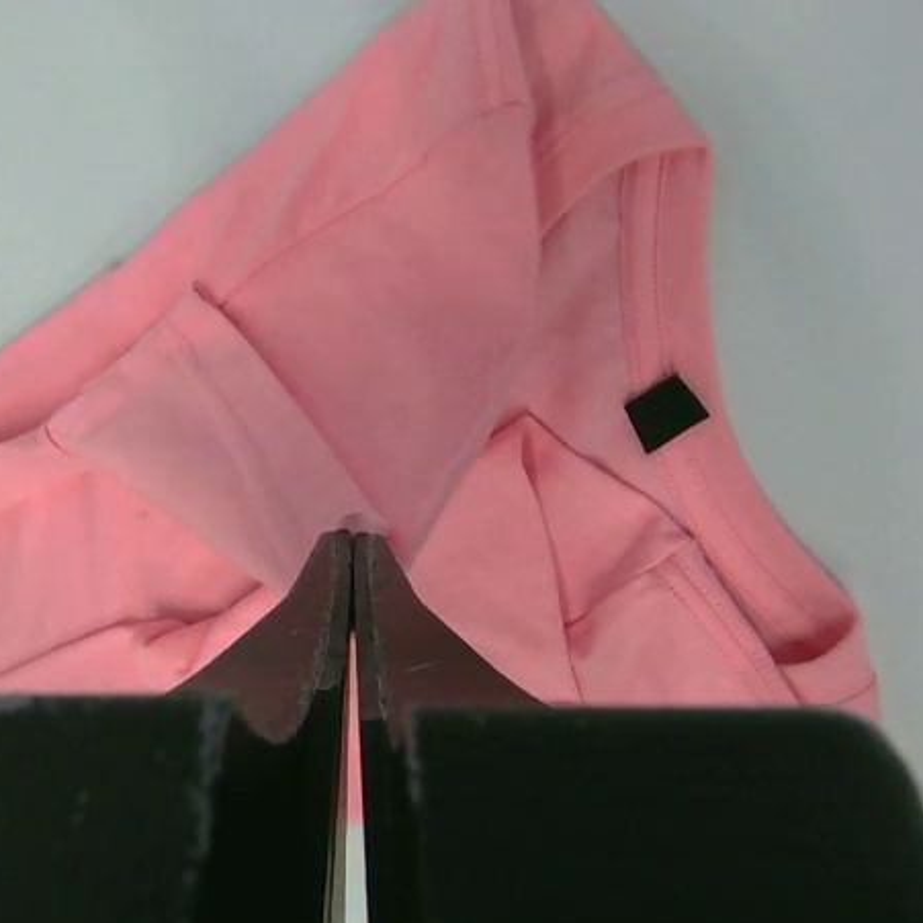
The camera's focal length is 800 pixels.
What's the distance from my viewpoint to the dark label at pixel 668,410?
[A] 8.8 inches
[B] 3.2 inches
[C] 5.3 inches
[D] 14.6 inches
[A] 8.8 inches
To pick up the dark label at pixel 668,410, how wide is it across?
0.7 inches.
